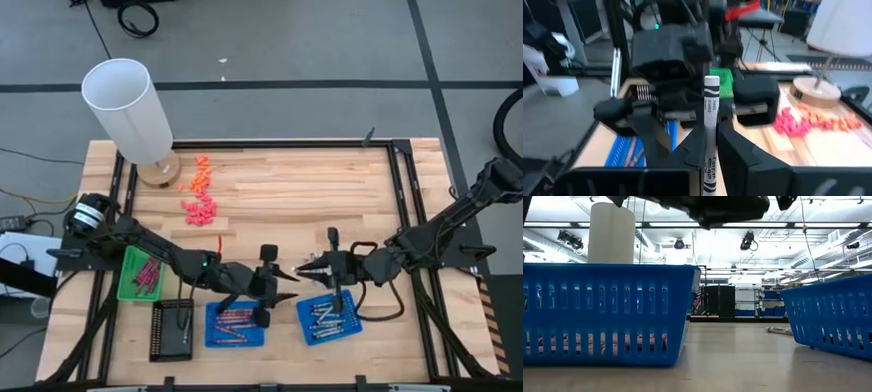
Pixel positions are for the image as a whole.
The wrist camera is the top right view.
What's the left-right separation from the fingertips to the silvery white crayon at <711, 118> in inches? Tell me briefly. Just about 0.1 inches left.
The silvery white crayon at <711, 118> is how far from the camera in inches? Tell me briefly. Roughly 4.0 inches.
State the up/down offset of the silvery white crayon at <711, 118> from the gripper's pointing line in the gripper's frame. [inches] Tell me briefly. Target offset 0.4 inches up.
